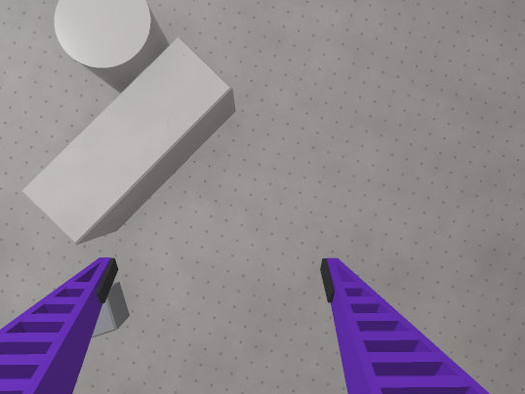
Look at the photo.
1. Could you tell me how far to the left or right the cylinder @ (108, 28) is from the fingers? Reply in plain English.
67 millimetres to the left or so.
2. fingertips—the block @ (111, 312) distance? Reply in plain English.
It measures 155 millimetres.
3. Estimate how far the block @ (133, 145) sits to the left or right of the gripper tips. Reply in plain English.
60 millimetres to the left, more or less.
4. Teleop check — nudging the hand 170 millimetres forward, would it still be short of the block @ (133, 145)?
no
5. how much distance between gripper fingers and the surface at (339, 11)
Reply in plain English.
roughly 243 millimetres
